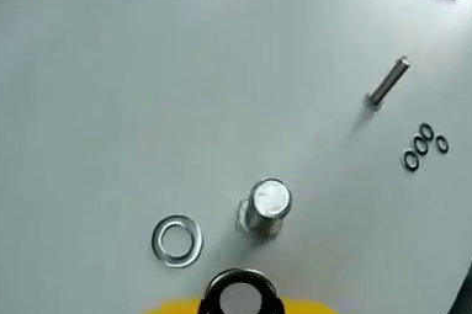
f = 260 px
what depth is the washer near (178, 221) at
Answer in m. 0.178 m.
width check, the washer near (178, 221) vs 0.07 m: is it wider No.
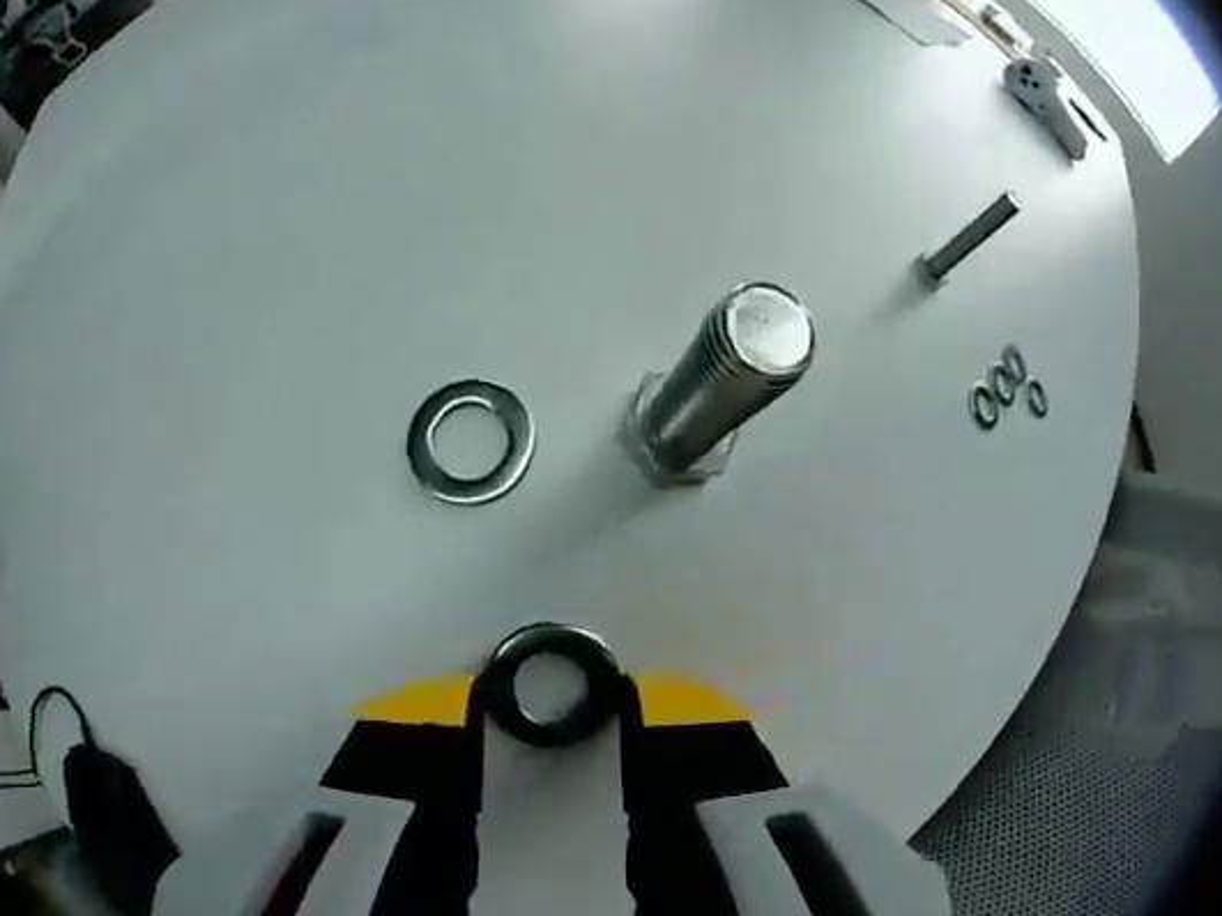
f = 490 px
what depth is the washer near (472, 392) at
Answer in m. 0.139 m.
